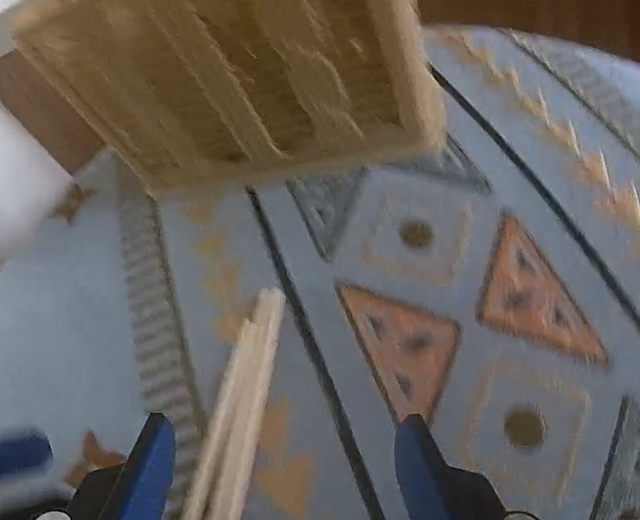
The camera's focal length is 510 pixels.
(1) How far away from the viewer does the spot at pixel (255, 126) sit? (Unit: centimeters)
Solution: 25.3
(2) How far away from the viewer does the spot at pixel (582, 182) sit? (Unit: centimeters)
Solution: 22.7
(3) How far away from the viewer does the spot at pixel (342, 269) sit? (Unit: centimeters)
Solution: 24.3
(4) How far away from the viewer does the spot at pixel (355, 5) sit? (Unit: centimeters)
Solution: 19.2
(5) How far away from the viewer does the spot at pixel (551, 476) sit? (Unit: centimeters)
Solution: 16.5
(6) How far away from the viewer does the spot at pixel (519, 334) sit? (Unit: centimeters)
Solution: 19.9
